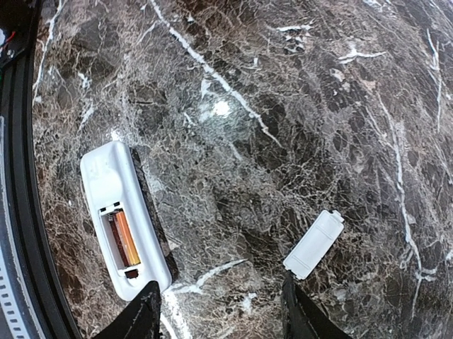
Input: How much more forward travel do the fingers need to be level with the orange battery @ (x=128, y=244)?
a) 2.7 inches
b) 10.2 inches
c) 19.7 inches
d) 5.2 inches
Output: a)
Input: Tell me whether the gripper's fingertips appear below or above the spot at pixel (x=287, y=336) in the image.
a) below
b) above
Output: b)
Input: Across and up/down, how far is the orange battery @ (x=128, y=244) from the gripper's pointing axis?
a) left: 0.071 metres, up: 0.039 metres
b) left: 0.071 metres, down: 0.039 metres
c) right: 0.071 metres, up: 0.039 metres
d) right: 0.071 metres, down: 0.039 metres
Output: b)
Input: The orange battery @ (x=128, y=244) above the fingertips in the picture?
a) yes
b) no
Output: a)
